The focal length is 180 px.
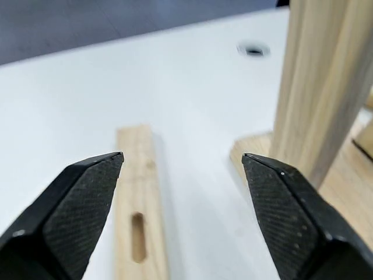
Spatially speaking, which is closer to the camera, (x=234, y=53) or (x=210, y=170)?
(x=210, y=170)

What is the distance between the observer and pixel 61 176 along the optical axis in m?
0.064

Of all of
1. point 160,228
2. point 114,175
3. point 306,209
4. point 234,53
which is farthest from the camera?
point 234,53

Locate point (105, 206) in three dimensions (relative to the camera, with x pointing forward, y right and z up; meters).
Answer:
(0.079, -0.036, -0.025)

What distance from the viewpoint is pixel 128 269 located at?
0.388 feet

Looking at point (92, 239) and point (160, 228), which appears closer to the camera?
point (92, 239)

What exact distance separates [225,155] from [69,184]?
144 mm

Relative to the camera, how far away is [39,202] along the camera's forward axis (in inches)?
2.14

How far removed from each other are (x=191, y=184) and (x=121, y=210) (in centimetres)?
6.3

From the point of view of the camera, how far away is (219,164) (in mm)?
174

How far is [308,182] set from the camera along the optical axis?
64mm

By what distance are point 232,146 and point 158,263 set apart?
4.89 inches

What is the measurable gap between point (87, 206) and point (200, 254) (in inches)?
3.96

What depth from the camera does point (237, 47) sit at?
0.327 meters

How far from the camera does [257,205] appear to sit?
8.4 centimetres

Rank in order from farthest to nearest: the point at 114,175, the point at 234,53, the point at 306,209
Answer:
the point at 234,53, the point at 114,175, the point at 306,209

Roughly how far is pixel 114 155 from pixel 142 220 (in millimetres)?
68

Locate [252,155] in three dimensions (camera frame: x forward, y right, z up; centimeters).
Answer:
(9.4, 3.5, -0.3)

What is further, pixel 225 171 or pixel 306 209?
pixel 225 171

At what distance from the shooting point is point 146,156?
16.6 cm

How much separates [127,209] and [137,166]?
0.128 ft

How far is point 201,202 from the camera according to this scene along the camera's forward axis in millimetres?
154

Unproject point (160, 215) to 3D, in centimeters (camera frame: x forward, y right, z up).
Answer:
(13.8, -2.1, -5.2)
